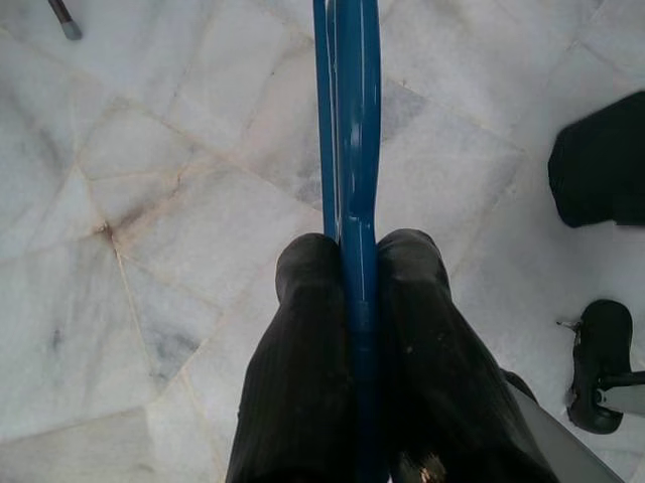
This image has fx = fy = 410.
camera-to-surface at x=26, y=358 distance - 0.671 meters.
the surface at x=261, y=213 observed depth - 0.644 meters.
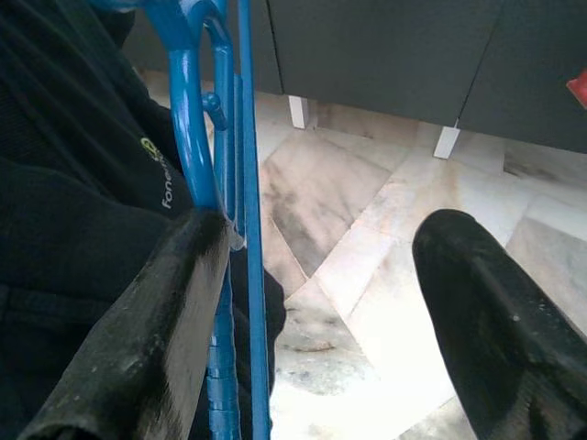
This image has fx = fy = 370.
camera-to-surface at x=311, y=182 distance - 0.939 meters.
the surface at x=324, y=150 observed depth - 0.982 meters.
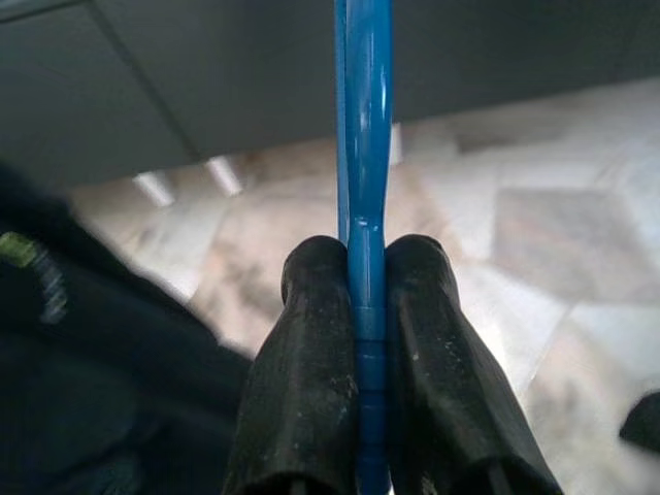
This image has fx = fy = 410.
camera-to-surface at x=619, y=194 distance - 0.795 meters.
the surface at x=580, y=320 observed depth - 0.679 meters.
